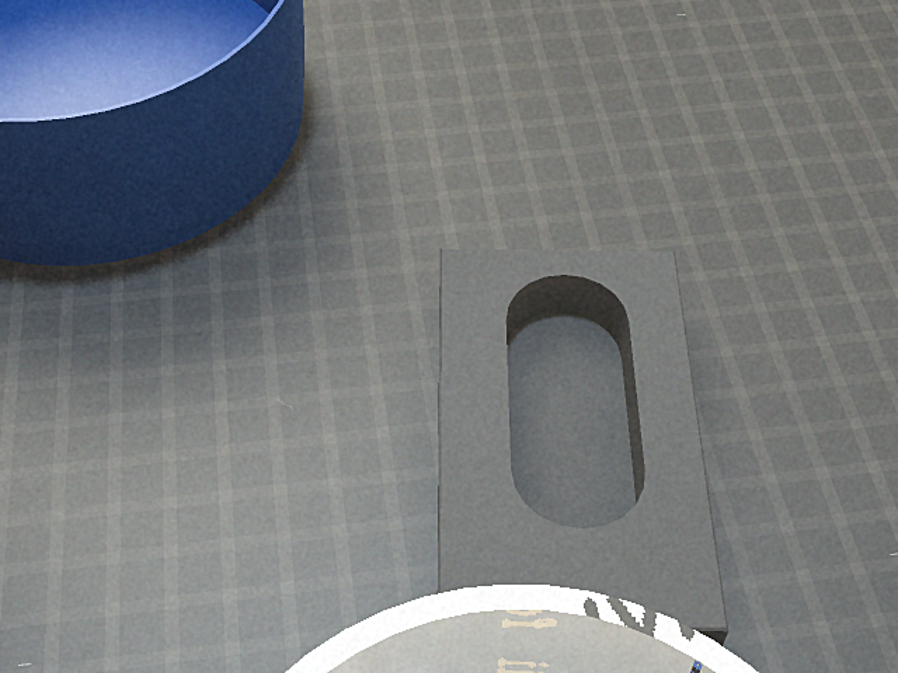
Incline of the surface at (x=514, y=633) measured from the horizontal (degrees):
90
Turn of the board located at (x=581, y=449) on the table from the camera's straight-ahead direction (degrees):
1
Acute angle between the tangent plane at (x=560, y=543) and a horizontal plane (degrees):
0
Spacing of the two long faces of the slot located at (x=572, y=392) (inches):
1
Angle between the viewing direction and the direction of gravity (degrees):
38
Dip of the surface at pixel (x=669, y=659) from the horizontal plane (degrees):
90
